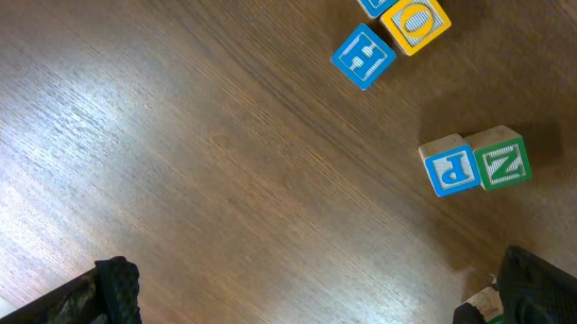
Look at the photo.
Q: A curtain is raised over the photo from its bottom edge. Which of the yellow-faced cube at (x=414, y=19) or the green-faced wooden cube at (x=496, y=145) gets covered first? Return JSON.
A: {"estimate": "the green-faced wooden cube"}
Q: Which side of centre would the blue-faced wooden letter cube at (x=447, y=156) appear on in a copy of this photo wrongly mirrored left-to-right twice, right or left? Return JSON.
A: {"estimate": "right"}
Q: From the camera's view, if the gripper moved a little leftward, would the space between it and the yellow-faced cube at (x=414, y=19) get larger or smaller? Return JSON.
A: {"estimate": "larger"}
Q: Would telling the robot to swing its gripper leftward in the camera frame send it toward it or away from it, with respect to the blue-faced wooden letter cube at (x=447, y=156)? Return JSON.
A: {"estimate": "away from it"}
